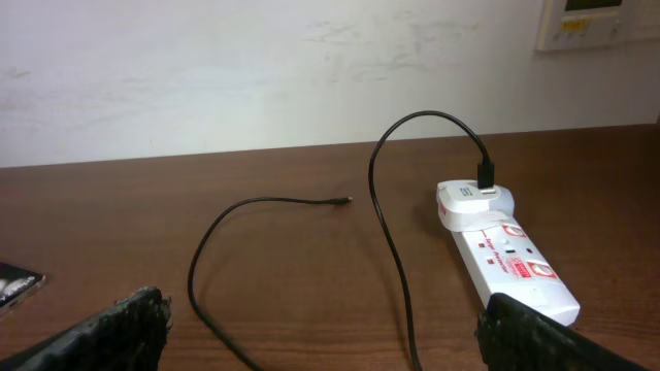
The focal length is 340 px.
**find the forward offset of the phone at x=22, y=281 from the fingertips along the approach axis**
21 centimetres

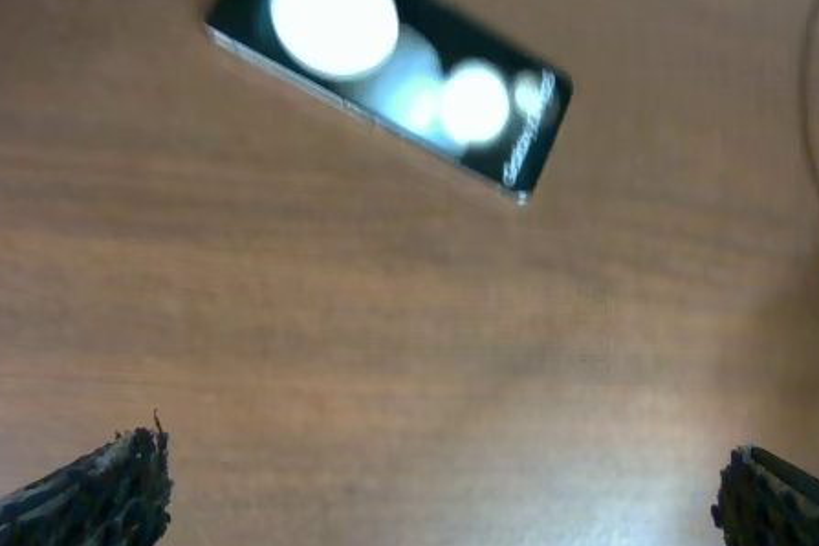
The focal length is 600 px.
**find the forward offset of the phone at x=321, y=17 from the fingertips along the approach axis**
22 centimetres

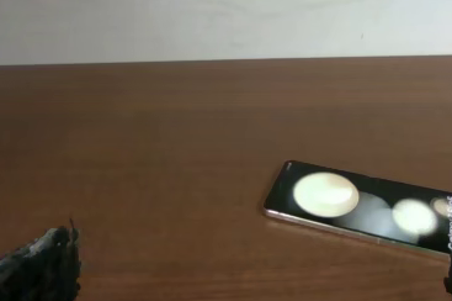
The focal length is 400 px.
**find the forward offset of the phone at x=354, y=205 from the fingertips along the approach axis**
20 centimetres

